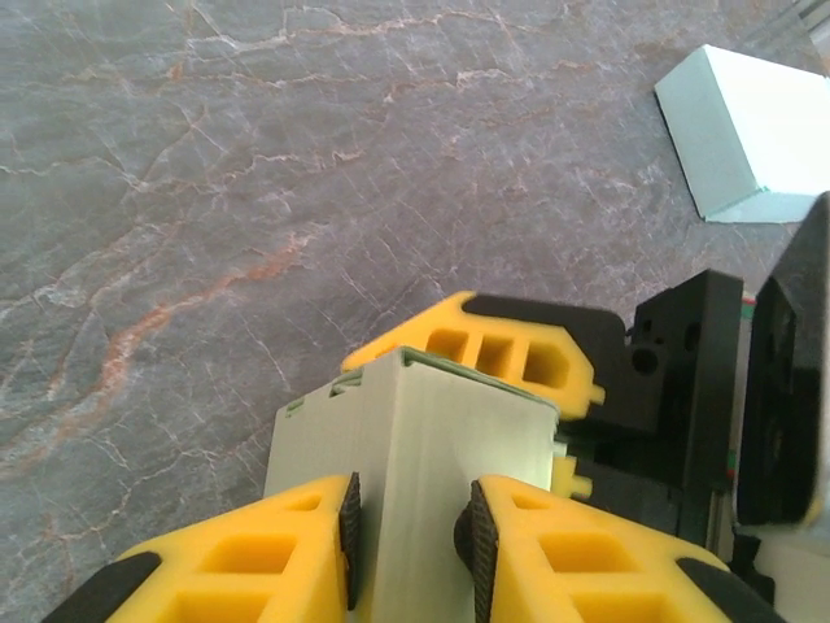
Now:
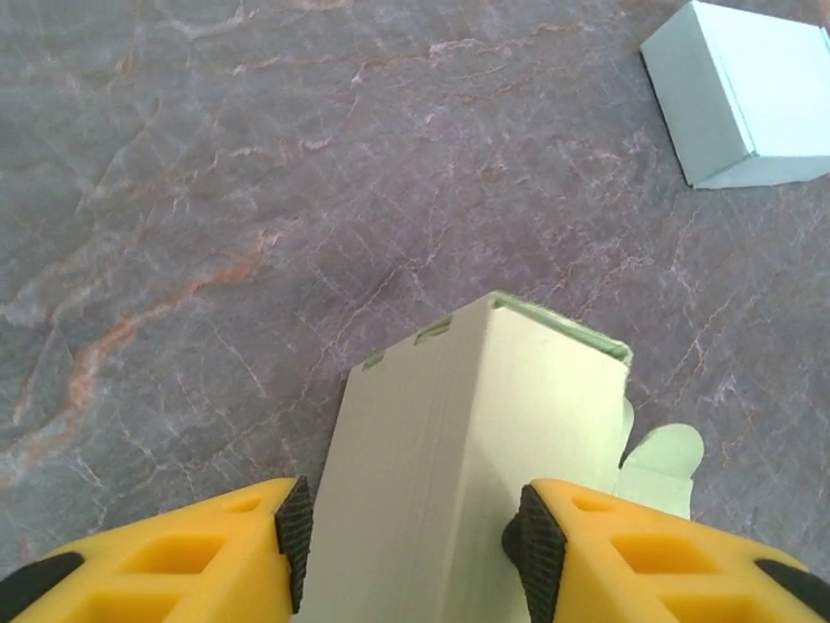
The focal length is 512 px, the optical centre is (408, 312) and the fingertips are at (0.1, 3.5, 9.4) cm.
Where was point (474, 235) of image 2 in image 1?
[495, 251]
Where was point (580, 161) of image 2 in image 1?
[597, 188]
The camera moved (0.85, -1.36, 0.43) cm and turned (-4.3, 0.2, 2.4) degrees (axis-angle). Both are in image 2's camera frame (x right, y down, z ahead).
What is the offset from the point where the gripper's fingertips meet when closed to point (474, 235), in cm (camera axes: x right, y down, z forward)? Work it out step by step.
Match in image 1: (495, 251)
Lens distortion: small
Without the rotation = (495, 251) rotated by (4.3, -0.2, -2.4) degrees = (491, 208)
Shift in y = 208 - 235 = -27 px
Pixels from centre = 208 - 312 = -104 px
Depth = (focal length × move down - pixels from centre × move ahead) / shift = (512 × (-1.36) - (-104) × 0.43) / (-27) = (-696.32 - (-44.72)) / (-27) = -651.6 / (-27) = 24.1 cm
Right of the camera = (x - centre x) × depth / focal length = (474 - 408) × 24.1 / 512 = 3.1 cm
Down from the camera = (y - centre y) × depth / focal length = (235 - 312) × 24.1 / 512 = -3.6 cm
Offset = (right, down, depth) - fingertips = (3.1, -3.6, 24.1) - (0.1, 3.5, 9.4) = (3.0, -7.1, 14.7) cm
Between the fingers? no
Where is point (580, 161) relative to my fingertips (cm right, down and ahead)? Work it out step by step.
Match in image 1: (597, 188)
Lens distortion: small
Without the rotation = (597, 188) rotated by (4.3, -0.2, -2.4) degrees = (593, 139)
Shift in y = 139 - 161 = -22 px
Pixels from centre = 139 - 312 = -173 px
Depth = (focal length × move down - pixels from centre × move ahead) / shift = (512 × (-1.36) - (-173) × 0.43) / (-22) = (-696.32 - (-74.39)) / (-22) = -621.93 / (-22) = 28.3 cm
Right of the camera = (x - centre x) × depth / focal length = (580 - 408) × 28.3 / 512 = 9.5 cm
Down from the camera = (y - centre y) × depth / focal length = (161 - 312) × 28.3 / 512 = -8.3 cm
Offset = (right, down, depth) - fingertips = (9.5, -8.3, 28.3) - (0.1, 3.5, 9.4) = (9.4, -11.8, 18.9) cm
Between the fingers? no
